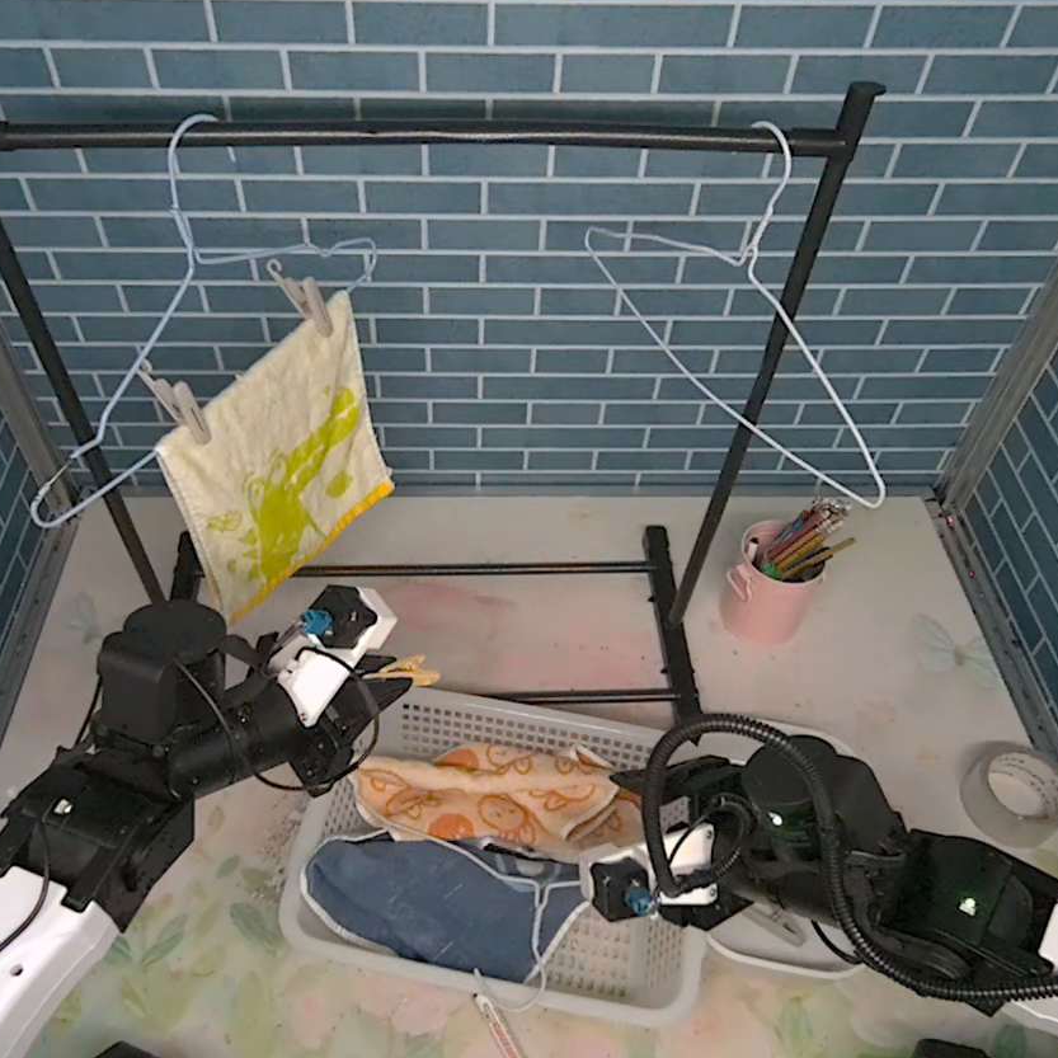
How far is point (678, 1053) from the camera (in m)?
0.808
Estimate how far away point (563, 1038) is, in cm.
81.5
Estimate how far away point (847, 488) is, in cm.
74.4
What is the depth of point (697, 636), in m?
1.088
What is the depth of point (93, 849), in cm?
48.8
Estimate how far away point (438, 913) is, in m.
0.830
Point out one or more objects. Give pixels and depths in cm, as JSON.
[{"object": "clear tape roll", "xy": [1024, 796], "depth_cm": 96.5}]
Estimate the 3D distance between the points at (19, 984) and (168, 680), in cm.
16.1
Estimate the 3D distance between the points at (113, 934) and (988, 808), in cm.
81.5
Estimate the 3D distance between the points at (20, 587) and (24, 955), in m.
0.831
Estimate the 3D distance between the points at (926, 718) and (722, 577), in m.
0.271
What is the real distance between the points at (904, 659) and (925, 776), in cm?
15.5
